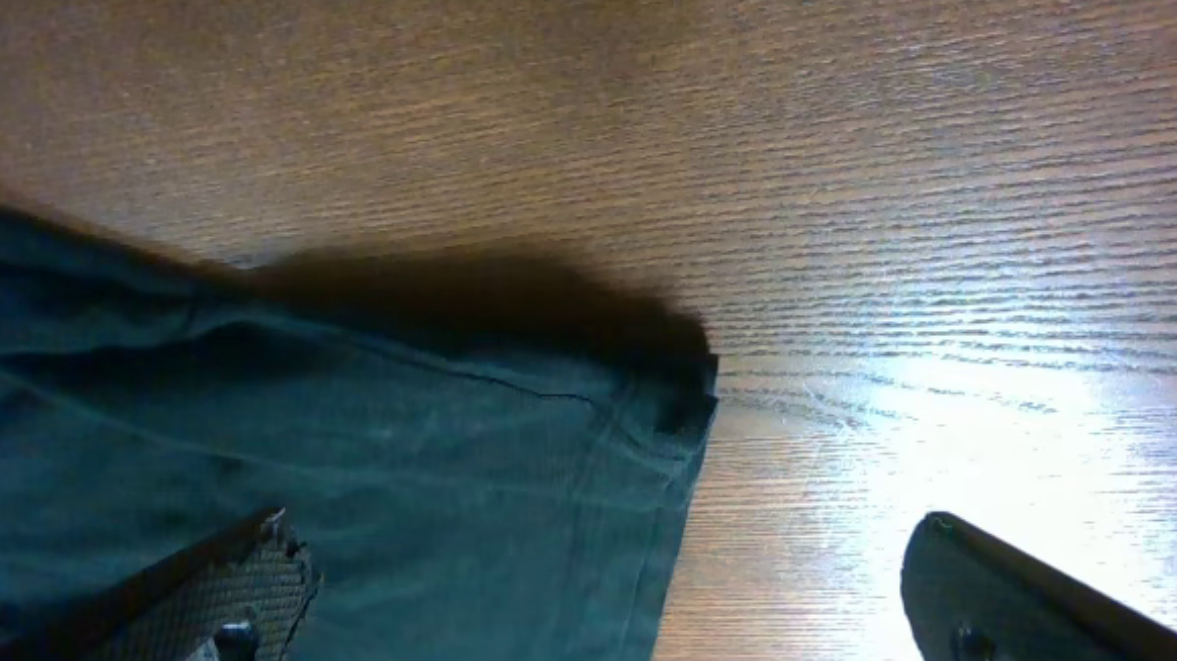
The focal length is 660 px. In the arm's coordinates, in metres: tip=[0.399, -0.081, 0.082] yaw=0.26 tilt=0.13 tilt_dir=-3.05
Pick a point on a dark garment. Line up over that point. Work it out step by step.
Dark garment: at (476, 463)
Going straight down, the gripper lands at: (646, 300)
Offset right in the picture ~ -0.050 m
Offset up in the picture ~ -0.057 m
Picture right, in the arm's axes = (cos(yaw), sin(yaw)) = (cos(0.26), sin(0.26)) = (0.966, 0.257)
Picture up, in the arm's axes = (-sin(yaw), cos(yaw)) = (-0.257, 0.966)
Move = offset right * picture right + offset up * picture up = -0.050 * (0.966, 0.257) + (-0.057) * (-0.257, 0.966) = (-0.034, -0.068) m
Goal = tip + move = (0.399, -0.081) + (-0.034, -0.068) = (0.365, -0.149) m
Length of the move = sqrt((-0.034)**2 + (-0.068)**2) = 0.076 m
Lined up already (within 0.02 m)? 0.076 >= 0.02, so no
